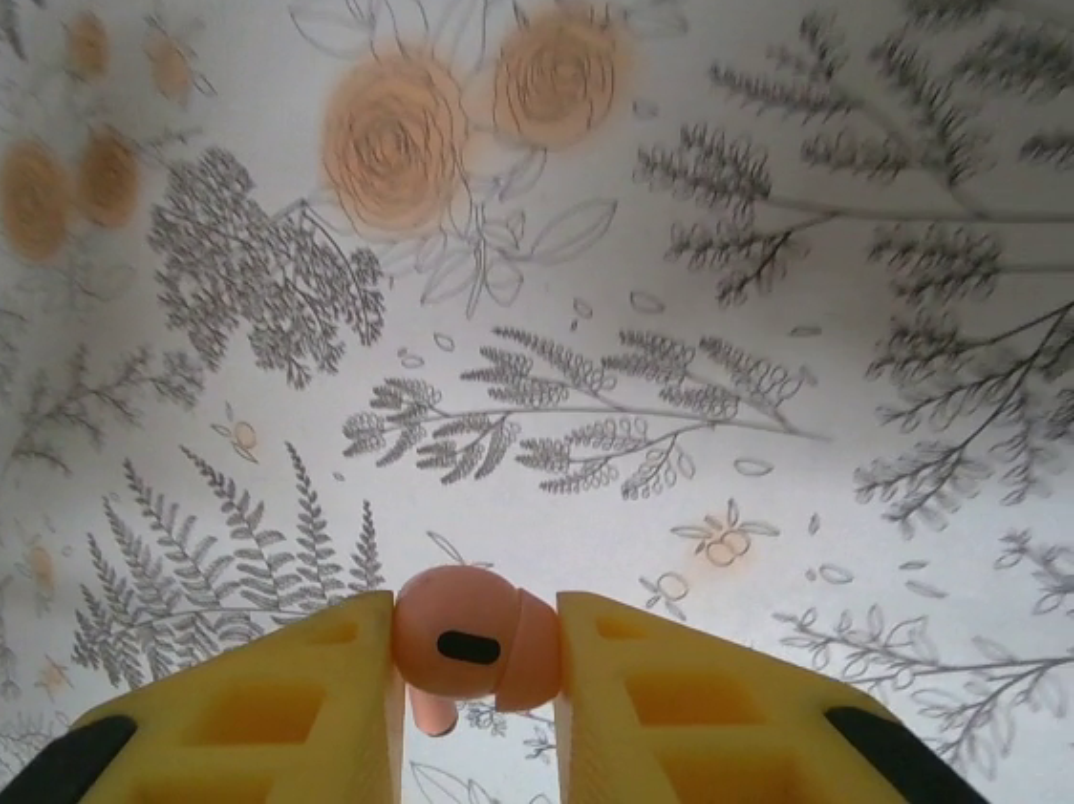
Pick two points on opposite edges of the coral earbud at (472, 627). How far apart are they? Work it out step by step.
True size ≈ 1.4 cm
Edges: (455, 565), (491, 694)
Size in pixels = √((491 - 455)² + (694 - 565)²) = 134 px
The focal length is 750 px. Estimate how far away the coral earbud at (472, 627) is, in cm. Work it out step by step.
Depth = focal length · true size / size in pixels = 750 · 1.4 / 134 = 7.8 cm
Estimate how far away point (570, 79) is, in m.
0.148
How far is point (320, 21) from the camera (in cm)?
17.8
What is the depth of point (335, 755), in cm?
5.8
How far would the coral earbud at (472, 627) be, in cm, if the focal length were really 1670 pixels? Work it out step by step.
Depth = focal length · true size / size in pixels = 1670 · 1.4 / 134 = 17.4 cm
